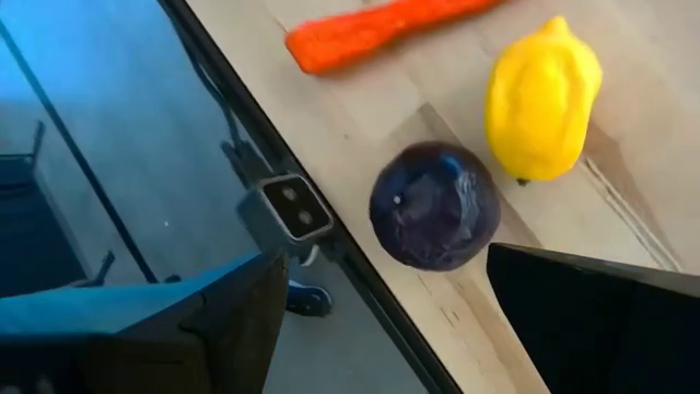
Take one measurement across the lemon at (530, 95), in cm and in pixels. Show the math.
Actual size ≈ 4.3 cm
Endpoints: (489, 84), (591, 112)
Apparent size = √((591 - 489)² + (112 - 84)²) = 106 px
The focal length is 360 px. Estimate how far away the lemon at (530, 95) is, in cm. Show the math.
Distance from the camera = focal length × actual size / apparent size = 360 × 4.3 / 106 = 14.6 cm
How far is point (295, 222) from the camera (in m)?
0.211
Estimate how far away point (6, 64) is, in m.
1.510
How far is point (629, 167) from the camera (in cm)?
17.0
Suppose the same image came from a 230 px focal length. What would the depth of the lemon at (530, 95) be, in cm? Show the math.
Distance from the camera = focal length × actual size / apparent size = 230 × 4.3 / 106 = 9.3 cm
